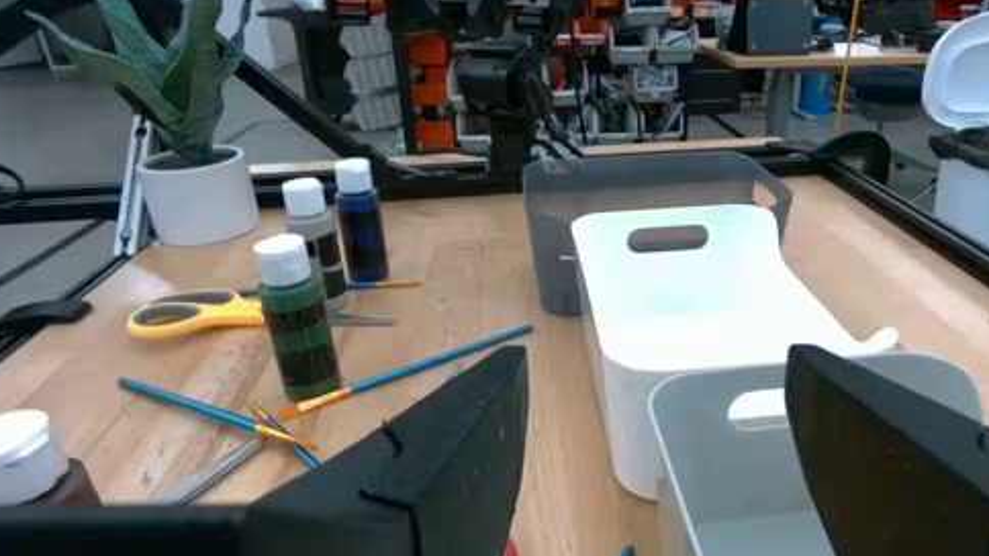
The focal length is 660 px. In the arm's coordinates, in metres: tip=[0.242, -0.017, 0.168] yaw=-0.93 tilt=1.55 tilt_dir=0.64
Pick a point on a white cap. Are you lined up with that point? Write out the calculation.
White cap: pixel (283, 250)
Going straight down, the gripper lands: below the image
Offset right in the image ~ -0.180 m
Offset up in the image ~ 0.244 m
Image right, in the arm's axes = (cos(yaw), sin(yaw)) = (cos(-0.93), sin(-0.93)) = (0.598, -0.802)
Image up, in the arm's axes = (-sin(yaw), cos(yaw)) = (0.802, 0.598)
Move = offset right * image right + offset up * image up = -0.180 * (0.598, -0.802) + 0.244 * (0.802, 0.598) = (0.088, 0.290) m
Goal = tip + move = (0.242, -0.017) + (0.088, 0.290) = (0.330, 0.273) m
Length of the move = sqrt(0.088**2 + 0.290**2) = 0.303 m
Lined up (within 0.02 m)? 0.303 >= 0.02, so no
